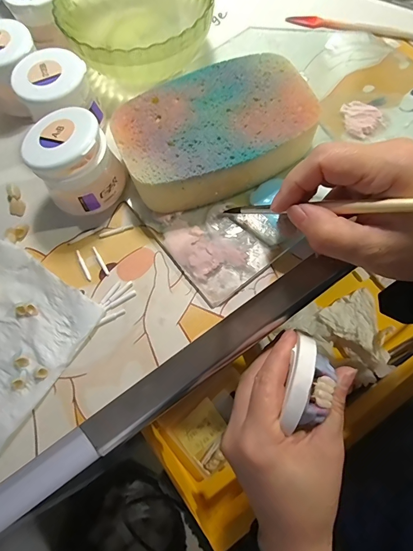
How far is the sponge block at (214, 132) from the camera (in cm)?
23.7
